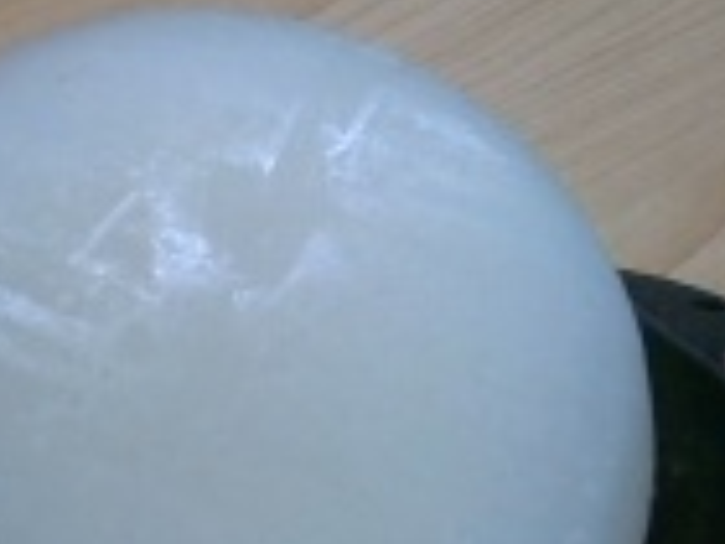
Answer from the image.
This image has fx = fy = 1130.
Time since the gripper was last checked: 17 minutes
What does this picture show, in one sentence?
It shows a close-up of a whitish, rounded object with shiny marks, in front of a light wood-grain surface.

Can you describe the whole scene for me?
A pale, rounded object with a smooth surface and some shiny streaks fills most of the view. Behind it is a light brown surface with a wood-like grain. Something dark shows at the right edge.

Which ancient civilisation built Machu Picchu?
Machu Picchu was built by the Inca.

i need the depth for the point located at column 209, row 427
Use mm. Number only.
74

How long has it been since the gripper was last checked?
It has been 17 minutes since the gripper was last checked.

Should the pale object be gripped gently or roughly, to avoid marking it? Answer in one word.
Gently

Estimate the real-world distance between the point located at column 209, row 427 and the spot at pixel column 385, row 209. Use mm. Number only.
20

Say the depth of the spot at pixel column 318, row 499. Use mm. Number only.
75

